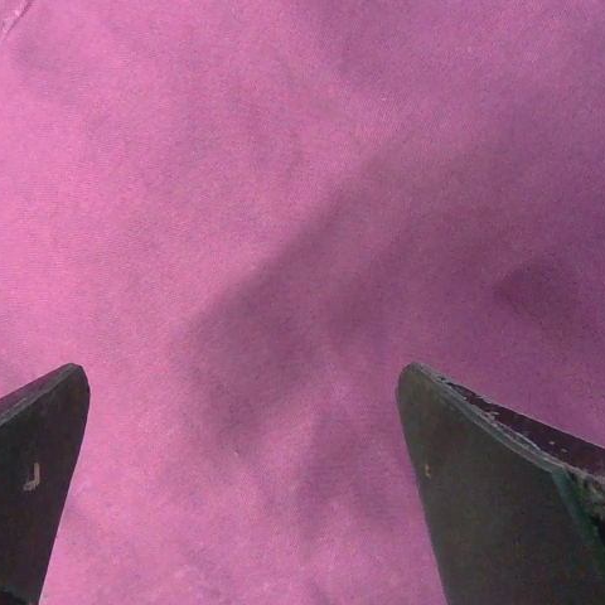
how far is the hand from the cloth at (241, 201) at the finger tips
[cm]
7.1cm.

